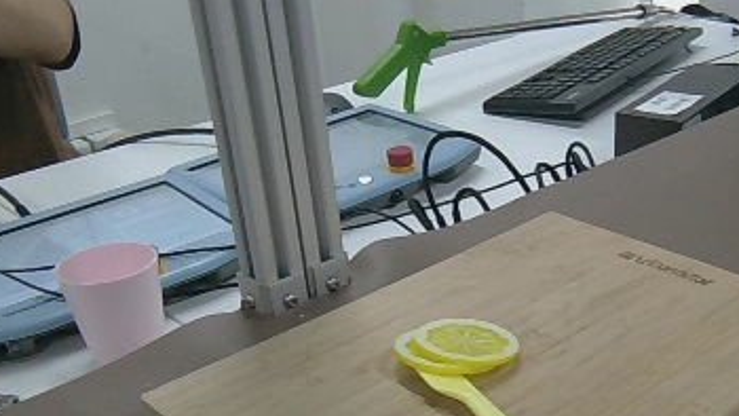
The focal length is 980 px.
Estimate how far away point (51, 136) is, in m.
1.459
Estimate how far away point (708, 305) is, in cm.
58.4
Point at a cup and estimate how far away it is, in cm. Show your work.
Location: (108, 281)
Endpoints: (75, 315), (160, 277)
Apparent size = √((160 − 75)² + (315 − 277)²) = 93 px
True size ≈ 6.8 cm
Distance = focal length × true size ÷ apparent size = 980 × 6.8 ÷ 93 = 71.7 cm
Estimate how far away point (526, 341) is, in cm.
55.5
